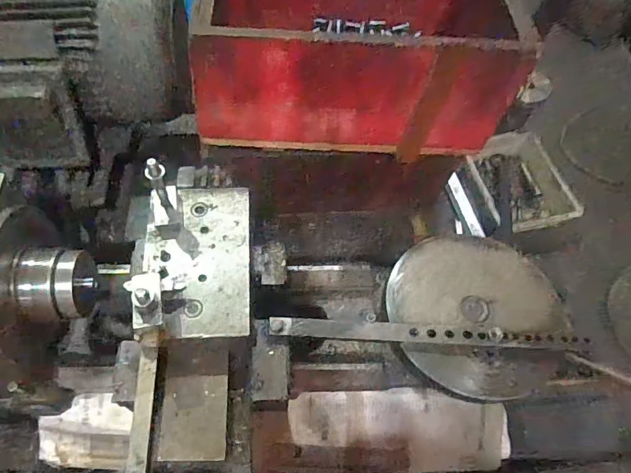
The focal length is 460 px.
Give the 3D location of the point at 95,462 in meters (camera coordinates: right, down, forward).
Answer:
(-0.285, 0.293, 0.554)

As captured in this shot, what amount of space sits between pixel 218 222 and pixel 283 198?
235 mm

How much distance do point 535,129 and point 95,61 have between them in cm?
67.3

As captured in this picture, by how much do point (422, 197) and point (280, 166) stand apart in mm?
226

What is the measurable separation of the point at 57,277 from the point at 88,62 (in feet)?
1.04

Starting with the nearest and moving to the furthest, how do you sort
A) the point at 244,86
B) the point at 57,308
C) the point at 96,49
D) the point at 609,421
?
the point at 57,308 < the point at 244,86 < the point at 96,49 < the point at 609,421

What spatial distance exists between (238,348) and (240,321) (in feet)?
0.17

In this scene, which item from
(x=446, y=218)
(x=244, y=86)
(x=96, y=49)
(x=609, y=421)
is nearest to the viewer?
(x=244, y=86)

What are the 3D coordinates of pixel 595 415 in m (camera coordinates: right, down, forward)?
(0.357, 0.234, 0.639)

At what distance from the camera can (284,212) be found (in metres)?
0.74

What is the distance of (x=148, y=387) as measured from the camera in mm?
426

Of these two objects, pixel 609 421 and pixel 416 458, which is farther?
pixel 609 421

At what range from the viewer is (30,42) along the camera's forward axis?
0.56 metres

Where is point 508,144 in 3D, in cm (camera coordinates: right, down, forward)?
(31.7, -15.1, 82.9)

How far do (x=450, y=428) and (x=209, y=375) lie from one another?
31.2cm

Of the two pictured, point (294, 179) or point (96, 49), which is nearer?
point (96, 49)

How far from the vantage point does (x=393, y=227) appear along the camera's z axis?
750 mm

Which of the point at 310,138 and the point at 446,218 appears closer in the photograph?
the point at 310,138

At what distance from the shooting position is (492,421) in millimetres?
576

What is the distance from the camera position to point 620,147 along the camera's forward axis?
2.303ft

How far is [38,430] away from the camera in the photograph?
54.3cm

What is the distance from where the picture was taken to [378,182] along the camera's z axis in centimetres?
72.5

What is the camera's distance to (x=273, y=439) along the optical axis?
21.98 inches
